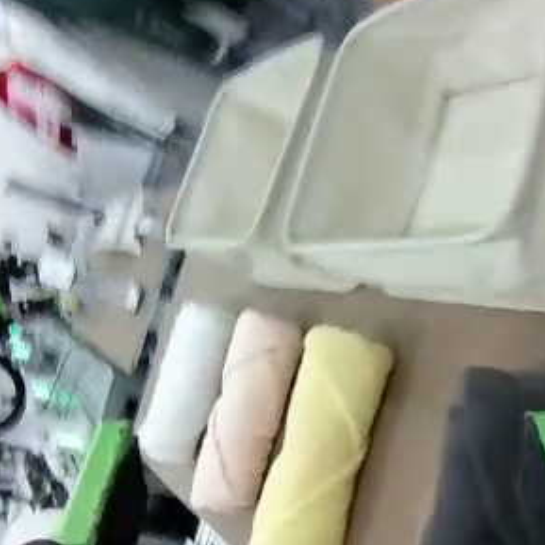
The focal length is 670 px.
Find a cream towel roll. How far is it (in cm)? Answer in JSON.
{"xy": [298, 530], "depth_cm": 53.4}
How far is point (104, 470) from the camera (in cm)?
11.4
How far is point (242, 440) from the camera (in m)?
0.681
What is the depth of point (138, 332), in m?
1.799
